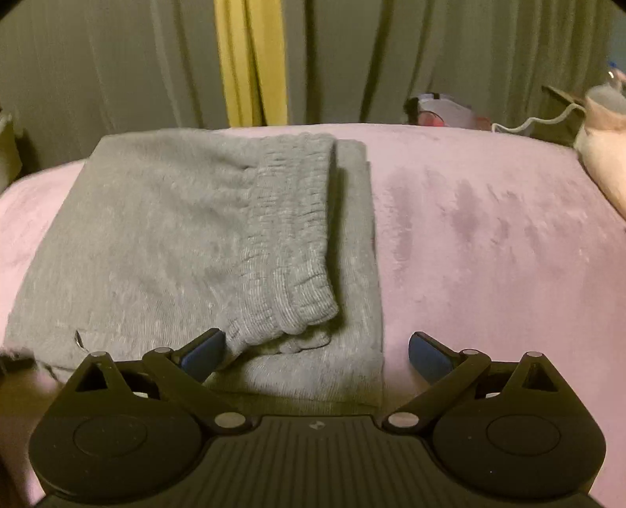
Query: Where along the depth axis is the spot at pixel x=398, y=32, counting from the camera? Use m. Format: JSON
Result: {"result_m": 0.768}
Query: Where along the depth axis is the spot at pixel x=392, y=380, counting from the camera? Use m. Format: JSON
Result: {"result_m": 0.170}
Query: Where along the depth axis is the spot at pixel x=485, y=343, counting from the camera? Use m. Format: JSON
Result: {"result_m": 0.178}
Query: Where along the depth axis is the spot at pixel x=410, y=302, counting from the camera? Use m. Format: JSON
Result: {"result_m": 0.206}
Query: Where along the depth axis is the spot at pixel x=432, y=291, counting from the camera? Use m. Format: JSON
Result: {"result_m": 0.210}
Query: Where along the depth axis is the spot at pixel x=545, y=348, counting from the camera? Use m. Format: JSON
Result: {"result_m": 0.167}
